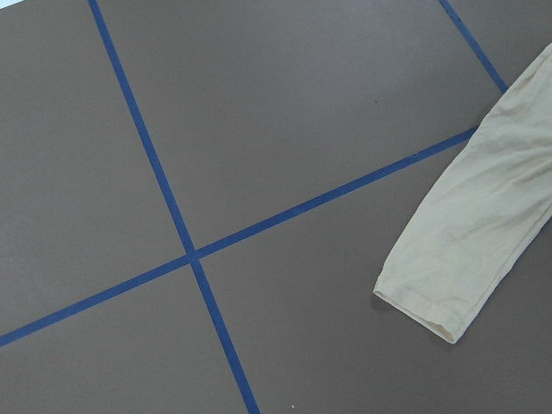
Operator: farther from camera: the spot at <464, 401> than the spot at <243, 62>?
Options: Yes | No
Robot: No
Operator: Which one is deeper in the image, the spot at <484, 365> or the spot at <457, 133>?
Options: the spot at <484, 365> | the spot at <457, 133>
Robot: the spot at <457, 133>
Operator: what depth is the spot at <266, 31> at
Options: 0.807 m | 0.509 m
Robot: 0.509 m
